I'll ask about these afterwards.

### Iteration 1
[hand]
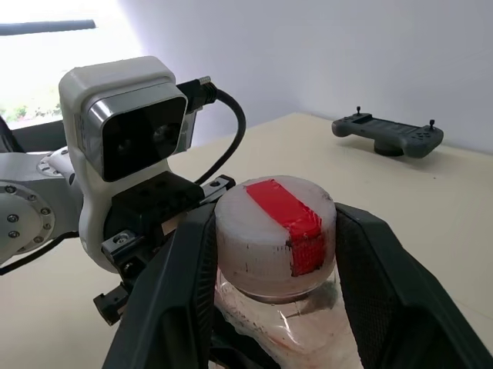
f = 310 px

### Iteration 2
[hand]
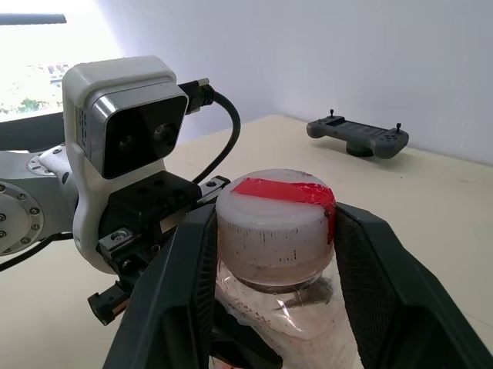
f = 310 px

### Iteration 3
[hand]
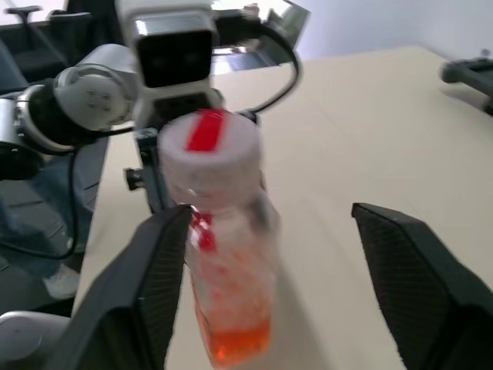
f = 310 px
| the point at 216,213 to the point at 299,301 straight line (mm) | 196 |
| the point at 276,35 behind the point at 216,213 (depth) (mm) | 64 |
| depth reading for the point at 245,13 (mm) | 176 |
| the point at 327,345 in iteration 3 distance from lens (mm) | 250 |
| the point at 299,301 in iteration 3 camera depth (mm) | 282 |
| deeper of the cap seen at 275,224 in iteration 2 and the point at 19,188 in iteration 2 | point at 19,188 in iteration 2 |
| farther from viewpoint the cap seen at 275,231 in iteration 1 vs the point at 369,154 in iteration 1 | point at 369,154 in iteration 1 |
